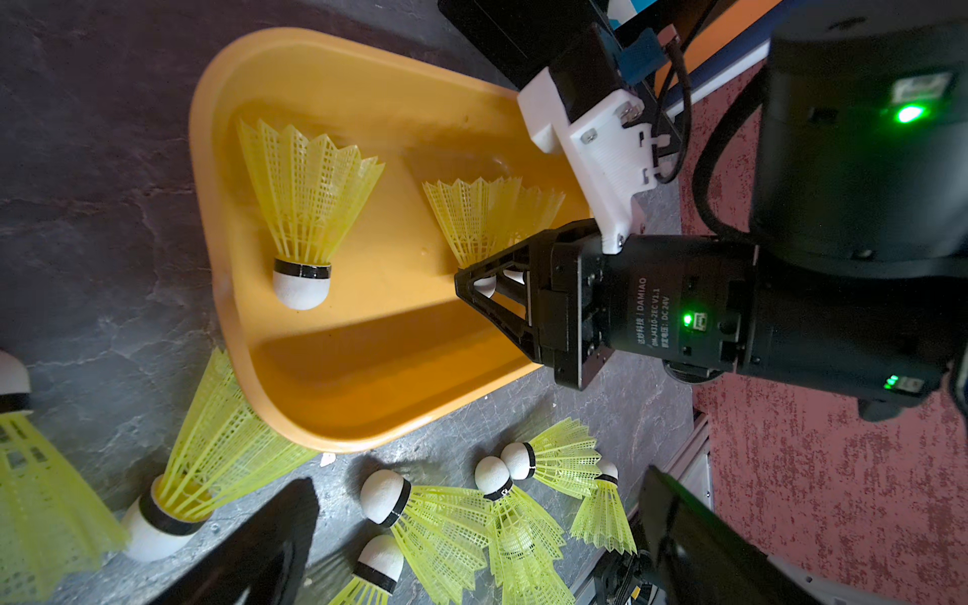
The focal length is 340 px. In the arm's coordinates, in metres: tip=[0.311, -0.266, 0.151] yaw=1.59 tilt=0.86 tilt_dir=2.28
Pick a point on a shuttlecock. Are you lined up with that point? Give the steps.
Shuttlecock: at (314, 181)
Going straight down, the gripper lands at: (368, 428)
Gap right in the image ≈ -0.020 m
Gap up in the image ≈ 0.101 m
Image right, in the arm's axes = (cos(yaw), sin(yaw)) = (cos(1.59), sin(1.59)) = (-0.019, 1.000)
Image up, in the arm's axes = (-sin(yaw), cos(yaw)) = (-1.000, -0.019)
Move = gap right × image right + gap up × image up = -0.020 × (-0.019, 1.000) + 0.101 × (-1.000, -0.019) = (-0.101, -0.022) m
Goal = tip + move = (0.311, -0.266) + (-0.101, -0.022) = (0.210, -0.288) m
Length of the move = √((-0.101)² + (-0.022)²) = 0.103 m
Lined up (within 0.02 m)? 0.103 ≥ 0.02, so no
